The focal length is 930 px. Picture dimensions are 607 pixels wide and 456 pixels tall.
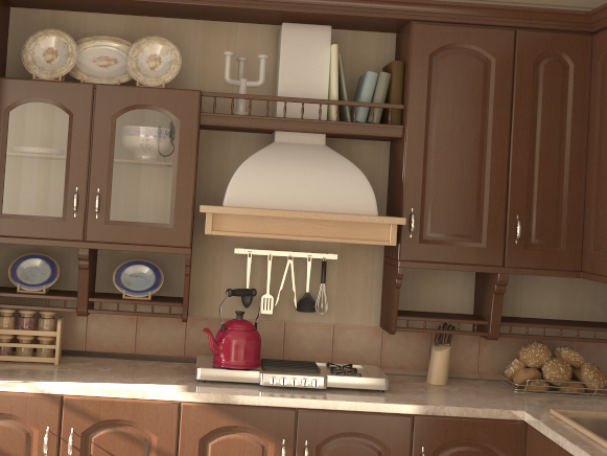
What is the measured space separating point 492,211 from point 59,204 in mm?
1653

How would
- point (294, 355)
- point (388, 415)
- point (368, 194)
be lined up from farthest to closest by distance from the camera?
point (294, 355)
point (368, 194)
point (388, 415)

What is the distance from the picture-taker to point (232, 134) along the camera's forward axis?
3.80 meters

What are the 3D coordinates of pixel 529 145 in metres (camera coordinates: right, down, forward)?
(0.86, -0.32, 3.62)

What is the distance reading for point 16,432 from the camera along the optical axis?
125 inches

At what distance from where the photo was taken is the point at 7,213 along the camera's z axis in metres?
3.43

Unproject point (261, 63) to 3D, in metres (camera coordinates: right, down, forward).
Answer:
(-0.16, -0.65, 3.61)

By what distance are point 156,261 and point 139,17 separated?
101cm

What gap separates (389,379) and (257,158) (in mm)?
1031

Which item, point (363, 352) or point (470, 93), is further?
point (363, 352)

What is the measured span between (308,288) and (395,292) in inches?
14.9

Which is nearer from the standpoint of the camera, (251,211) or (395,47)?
(251,211)

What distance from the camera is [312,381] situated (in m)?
3.39

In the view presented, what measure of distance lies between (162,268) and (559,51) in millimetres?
1788

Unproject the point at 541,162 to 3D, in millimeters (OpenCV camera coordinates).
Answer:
(913, -254, 3634)

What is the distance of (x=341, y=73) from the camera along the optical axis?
11.9 ft

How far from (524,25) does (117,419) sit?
2109 mm

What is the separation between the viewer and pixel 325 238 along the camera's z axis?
343cm

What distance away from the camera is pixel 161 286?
11.9 ft

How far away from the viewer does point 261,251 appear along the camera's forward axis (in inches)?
150

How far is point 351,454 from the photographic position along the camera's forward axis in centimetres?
329

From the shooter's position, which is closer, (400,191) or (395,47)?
(400,191)

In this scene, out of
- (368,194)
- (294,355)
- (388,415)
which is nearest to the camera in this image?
(388,415)
